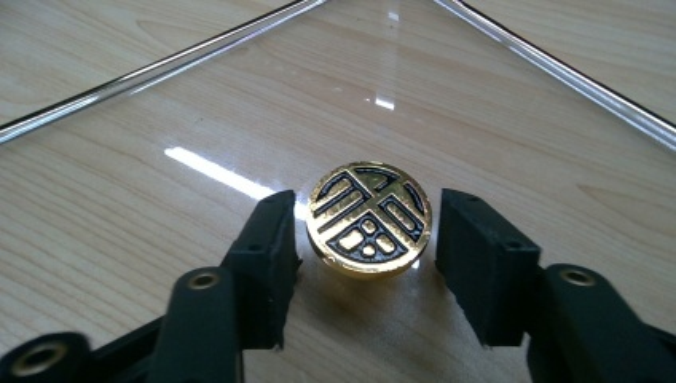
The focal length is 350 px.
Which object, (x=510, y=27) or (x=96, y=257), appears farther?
(x=510, y=27)

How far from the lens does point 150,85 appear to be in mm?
155

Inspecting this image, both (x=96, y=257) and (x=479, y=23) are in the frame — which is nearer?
(x=96, y=257)

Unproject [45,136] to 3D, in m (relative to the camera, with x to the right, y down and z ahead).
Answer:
(-0.119, -0.022, 0.140)

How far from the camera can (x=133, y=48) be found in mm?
169

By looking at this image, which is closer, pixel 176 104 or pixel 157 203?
pixel 157 203

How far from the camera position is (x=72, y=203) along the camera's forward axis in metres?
0.124

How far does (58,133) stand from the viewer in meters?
0.141

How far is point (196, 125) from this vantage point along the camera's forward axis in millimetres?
143

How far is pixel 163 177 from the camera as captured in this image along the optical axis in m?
0.130

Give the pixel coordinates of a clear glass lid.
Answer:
[239, 120]

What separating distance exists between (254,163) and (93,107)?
0.259ft

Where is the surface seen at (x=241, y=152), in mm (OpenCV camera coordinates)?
(-38, -15, 136)

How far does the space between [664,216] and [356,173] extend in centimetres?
11.7

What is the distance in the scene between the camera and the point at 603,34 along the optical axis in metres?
0.177

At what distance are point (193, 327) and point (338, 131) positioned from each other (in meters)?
0.102

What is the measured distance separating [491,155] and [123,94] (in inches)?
6.24

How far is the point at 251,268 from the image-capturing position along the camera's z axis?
0.221 feet
